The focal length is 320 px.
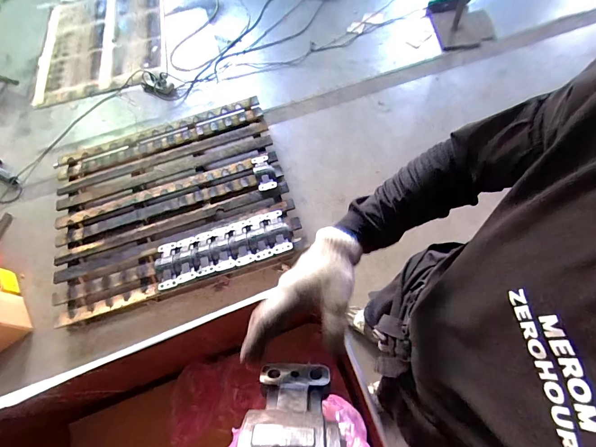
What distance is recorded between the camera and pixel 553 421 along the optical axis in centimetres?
24.2

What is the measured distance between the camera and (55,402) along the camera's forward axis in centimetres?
94.5

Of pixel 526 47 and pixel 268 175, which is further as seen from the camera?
pixel 526 47

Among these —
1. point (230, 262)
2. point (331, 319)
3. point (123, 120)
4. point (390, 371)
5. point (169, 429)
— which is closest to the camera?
point (331, 319)

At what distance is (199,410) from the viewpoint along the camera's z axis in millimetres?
1031

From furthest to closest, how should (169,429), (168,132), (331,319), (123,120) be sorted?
(123,120)
(168,132)
(169,429)
(331,319)

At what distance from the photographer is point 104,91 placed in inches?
65.43

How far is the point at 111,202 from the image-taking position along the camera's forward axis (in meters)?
1.44

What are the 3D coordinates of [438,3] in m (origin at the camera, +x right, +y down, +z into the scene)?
(0.633, -0.993, 1.445)

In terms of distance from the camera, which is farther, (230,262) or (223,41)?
(223,41)

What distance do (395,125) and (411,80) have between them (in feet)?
0.78

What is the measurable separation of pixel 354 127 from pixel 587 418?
4.651 ft

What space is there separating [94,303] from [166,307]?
285mm

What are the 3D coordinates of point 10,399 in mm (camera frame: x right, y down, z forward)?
(-626, 384, 697)

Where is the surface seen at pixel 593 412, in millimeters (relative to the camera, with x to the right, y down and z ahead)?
(194, 125, 211)

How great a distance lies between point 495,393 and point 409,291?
24.8cm

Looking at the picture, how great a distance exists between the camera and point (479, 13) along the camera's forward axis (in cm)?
174.3

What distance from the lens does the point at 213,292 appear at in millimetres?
1395

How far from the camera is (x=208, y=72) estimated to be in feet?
5.14

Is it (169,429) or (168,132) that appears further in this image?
(168,132)

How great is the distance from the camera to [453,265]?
374mm

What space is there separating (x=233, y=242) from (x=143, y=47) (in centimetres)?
115.1

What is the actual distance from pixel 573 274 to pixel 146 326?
148.5 cm
